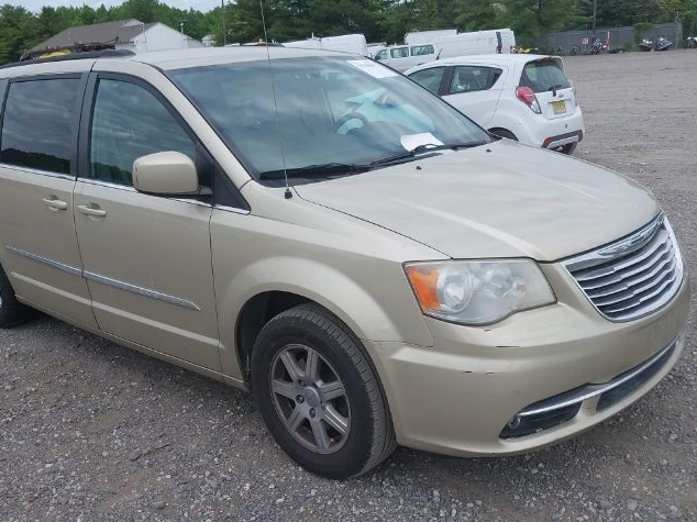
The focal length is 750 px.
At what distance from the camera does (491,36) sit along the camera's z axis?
119 ft

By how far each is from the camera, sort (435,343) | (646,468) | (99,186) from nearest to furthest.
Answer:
(435,343) < (646,468) < (99,186)

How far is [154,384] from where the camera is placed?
4254mm

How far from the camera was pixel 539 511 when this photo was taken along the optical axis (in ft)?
9.64

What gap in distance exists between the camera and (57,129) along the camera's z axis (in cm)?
418

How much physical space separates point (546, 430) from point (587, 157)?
917 centimetres

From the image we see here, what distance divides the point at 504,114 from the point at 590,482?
759 cm

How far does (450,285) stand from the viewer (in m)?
2.66

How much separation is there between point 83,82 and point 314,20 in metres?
62.3

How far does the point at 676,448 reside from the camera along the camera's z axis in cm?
326

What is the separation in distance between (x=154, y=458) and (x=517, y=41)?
6955 centimetres

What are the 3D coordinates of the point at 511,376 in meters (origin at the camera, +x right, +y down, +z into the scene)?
(0.56, 0.40, 2.60)

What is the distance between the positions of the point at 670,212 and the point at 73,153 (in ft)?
18.7

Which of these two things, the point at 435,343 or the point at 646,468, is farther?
the point at 646,468

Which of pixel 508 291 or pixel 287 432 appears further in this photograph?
pixel 287 432

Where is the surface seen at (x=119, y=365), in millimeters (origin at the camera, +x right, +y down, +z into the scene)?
(-1403, 639, 4547)

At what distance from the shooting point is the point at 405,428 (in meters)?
2.82

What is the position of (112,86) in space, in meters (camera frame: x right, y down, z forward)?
(-1.24, -0.92, 3.88)

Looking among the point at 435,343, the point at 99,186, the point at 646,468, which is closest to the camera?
the point at 435,343

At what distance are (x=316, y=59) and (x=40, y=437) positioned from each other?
249 centimetres

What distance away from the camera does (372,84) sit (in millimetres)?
4188

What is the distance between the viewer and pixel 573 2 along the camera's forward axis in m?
67.8

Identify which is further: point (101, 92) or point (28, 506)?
point (101, 92)
